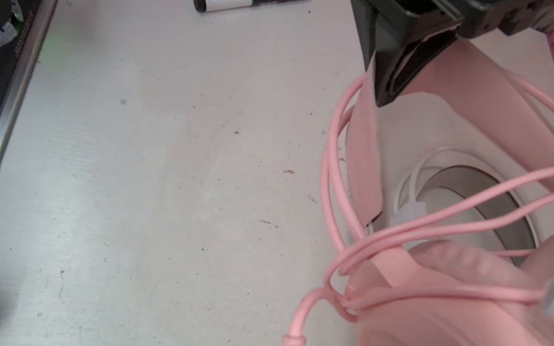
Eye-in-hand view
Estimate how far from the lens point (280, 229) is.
Around 301 mm.
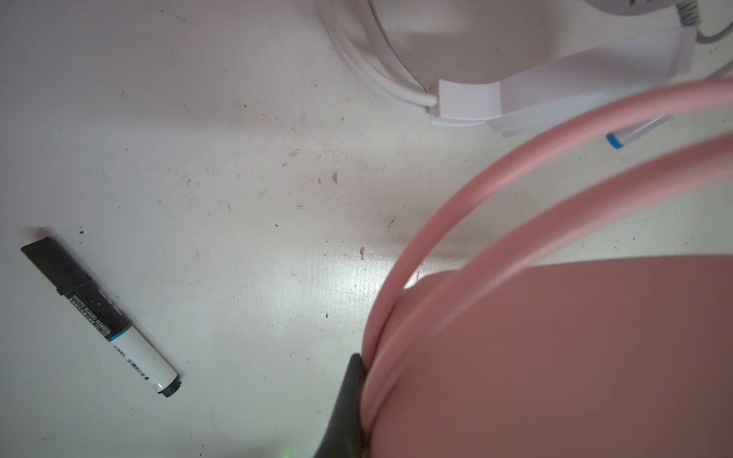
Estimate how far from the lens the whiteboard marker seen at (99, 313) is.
Around 192 mm.
